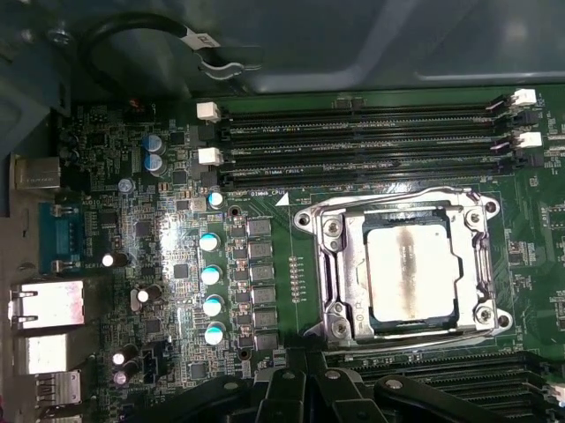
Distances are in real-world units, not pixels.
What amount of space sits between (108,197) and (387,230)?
0.13 meters

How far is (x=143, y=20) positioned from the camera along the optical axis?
0.11 metres

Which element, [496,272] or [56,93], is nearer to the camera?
[56,93]

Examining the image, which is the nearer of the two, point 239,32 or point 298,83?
point 239,32

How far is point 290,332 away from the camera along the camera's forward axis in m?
0.17

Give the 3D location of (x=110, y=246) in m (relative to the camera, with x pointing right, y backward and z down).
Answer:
(-0.081, -0.163, 0.014)

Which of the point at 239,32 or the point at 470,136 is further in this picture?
the point at 470,136

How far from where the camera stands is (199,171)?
0.17 meters

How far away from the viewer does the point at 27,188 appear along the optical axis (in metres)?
0.14

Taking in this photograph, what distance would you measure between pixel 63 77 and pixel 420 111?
0.16m

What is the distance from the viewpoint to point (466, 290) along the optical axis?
0.17 meters

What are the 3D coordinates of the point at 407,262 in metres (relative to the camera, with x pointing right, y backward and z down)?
(0.059, -0.163, 0.022)

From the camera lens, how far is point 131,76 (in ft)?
0.48

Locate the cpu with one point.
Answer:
(410, 269)

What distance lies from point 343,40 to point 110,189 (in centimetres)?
12.5

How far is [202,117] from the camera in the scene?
154 mm

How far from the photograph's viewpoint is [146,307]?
0.532ft

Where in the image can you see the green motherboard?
[177, 265]

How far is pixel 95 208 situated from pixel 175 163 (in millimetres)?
43
